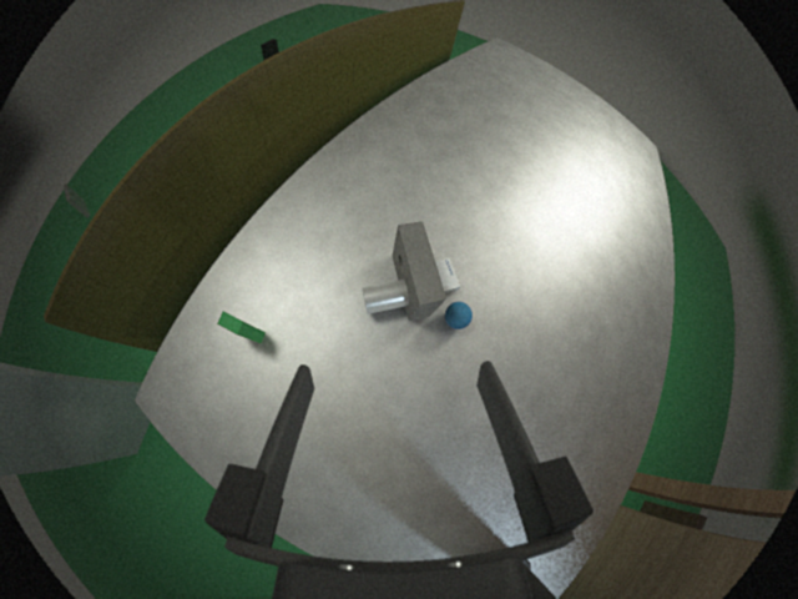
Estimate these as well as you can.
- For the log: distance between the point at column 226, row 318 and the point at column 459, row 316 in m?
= 0.321
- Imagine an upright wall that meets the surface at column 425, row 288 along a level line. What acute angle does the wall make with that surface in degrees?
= 90
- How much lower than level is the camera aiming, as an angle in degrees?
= 73
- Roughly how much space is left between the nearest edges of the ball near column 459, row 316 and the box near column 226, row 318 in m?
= 0.276
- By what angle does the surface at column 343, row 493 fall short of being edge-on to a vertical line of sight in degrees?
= 90
